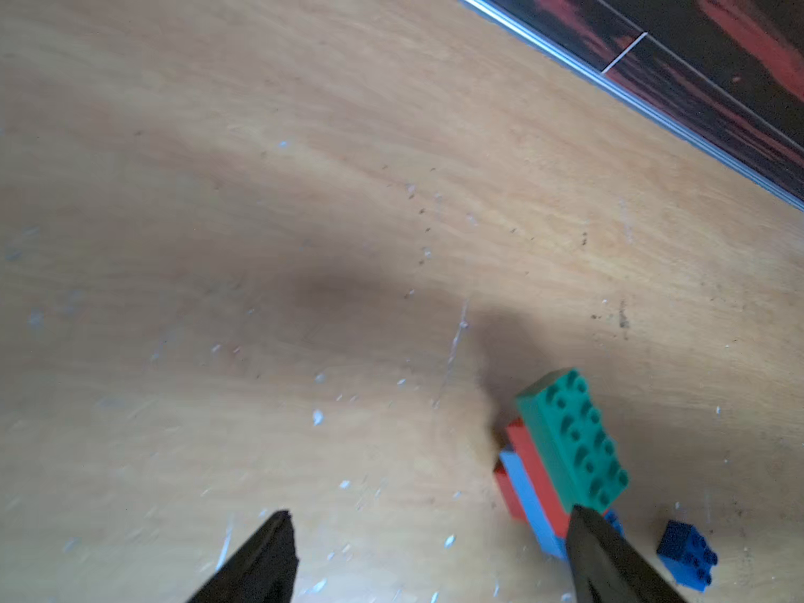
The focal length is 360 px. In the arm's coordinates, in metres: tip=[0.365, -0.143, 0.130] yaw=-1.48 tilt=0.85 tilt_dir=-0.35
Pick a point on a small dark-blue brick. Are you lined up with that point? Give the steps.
Small dark-blue brick: at (687, 554)
Going straight down, the gripper lands at: (329, 478)
Offset right in the picture ≈ 0.269 m
Offset up in the picture ≈ -0.062 m
Picture right, in the arm's axes = (cos(yaw), sin(yaw)) = (cos(-1.48), sin(-1.48)) = (0.091, -0.996)
Picture up, in the arm's axes = (-sin(yaw), cos(yaw)) = (0.996, 0.091)
Move = offset right × picture right + offset up × picture up = 0.269 × (0.091, -0.996) + (-0.062) × (0.996, 0.091) = (-0.037, -0.274) m
New position = tip + move = (0.365, -0.143) + (-0.037, -0.274) = (0.328, -0.417) m
Length of the move = √((-0.037)² + (-0.274)²) = 0.276 m
Lined up (within 0.02 m)? 0.276 ≥ 0.02, so no
